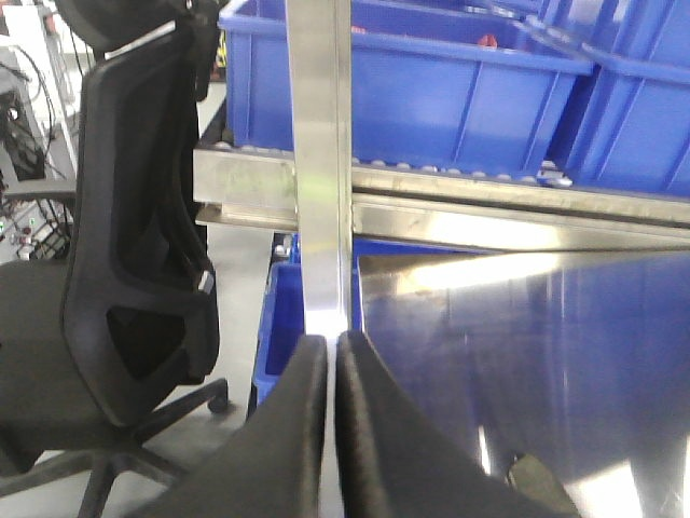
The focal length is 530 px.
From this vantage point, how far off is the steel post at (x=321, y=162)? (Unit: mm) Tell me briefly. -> The depth is 588 millimeters.
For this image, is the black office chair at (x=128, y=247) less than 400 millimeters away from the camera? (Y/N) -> N.
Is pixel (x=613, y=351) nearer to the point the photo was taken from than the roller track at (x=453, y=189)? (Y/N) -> Y.
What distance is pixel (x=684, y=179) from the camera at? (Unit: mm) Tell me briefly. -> Depth: 725 millimeters.
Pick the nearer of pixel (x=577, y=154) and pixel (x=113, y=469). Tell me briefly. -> That would be pixel (x=577, y=154).
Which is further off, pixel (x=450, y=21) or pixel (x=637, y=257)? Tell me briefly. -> Looks like pixel (x=450, y=21).
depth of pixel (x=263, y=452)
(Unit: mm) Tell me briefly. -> Depth: 72 millimeters.
